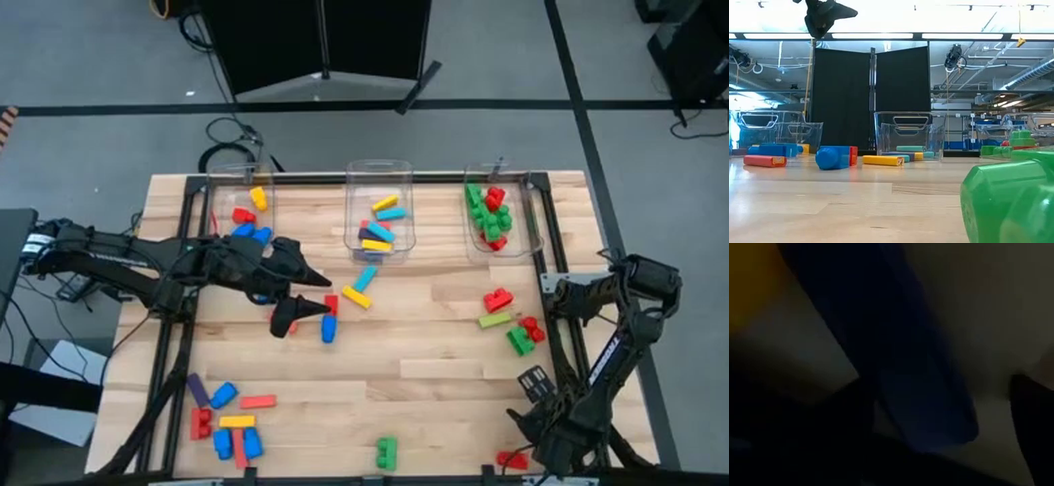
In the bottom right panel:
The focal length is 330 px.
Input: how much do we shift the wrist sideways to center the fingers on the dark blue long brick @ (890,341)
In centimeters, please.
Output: left by 1.6 centimeters
